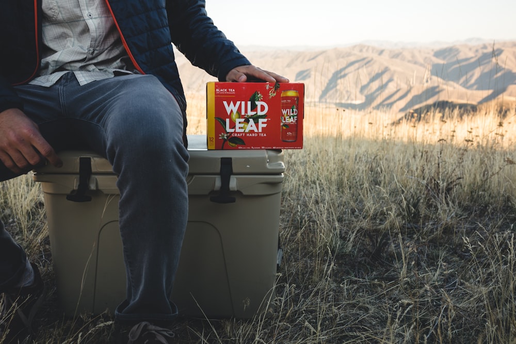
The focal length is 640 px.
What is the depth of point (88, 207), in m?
1.536
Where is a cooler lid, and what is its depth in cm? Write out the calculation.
Location: (195, 162)
Endpoints: (36, 170), (281, 158)
Apparent span = sqrt((281 - 36)**2 + (170 - 158)**2) = 245 px
Physical span ~ 58.2 cm
Depth = focal length * physical span / apparent span = 640 * 58.2 / 245 = 152.0 cm
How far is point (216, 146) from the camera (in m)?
1.546
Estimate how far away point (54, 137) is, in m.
1.478
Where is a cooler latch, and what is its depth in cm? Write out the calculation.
Location: (224, 182)
Endpoints: (222, 202), (227, 158)
Apparent span = sqrt((227 - 222)**2 + (202 - 158)**2) = 44 px
Physical span ~ 10.6 cm
Depth = focal length * physical span / apparent span = 640 * 10.6 / 44 = 154.2 cm
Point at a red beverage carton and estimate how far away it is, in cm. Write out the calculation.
Location: (255, 115)
Endpoints: (206, 115), (303, 115)
Apparent span = 303 - 206 = 97 px
Physical span ~ 23.5 cm
Depth = focal length * physical span / apparent span = 640 * 23.5 / 97 = 155.1 cm
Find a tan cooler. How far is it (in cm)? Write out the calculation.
Location: (209, 241)
Endpoints: (50, 232), (277, 230)
Apparent span = sqrt((277 - 50)**2 + (232 - 230)**2) = 227 px
Physical span ~ 55.2 cm
Depth = focal length * physical span / apparent span = 640 * 55.2 / 227 = 155.6 cm
